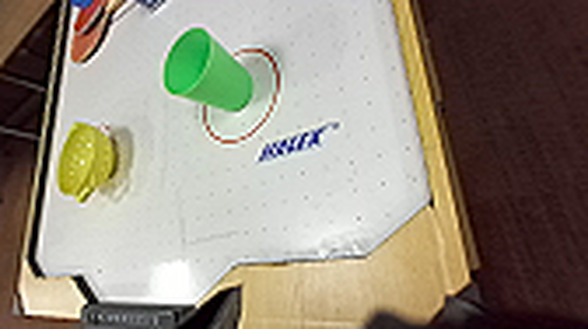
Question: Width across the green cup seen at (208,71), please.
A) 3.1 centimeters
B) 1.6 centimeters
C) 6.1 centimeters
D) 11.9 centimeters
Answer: C) 6.1 centimeters

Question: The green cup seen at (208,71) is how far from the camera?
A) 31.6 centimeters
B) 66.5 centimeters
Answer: A) 31.6 centimeters

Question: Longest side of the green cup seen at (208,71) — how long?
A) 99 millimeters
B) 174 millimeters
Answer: A) 99 millimeters

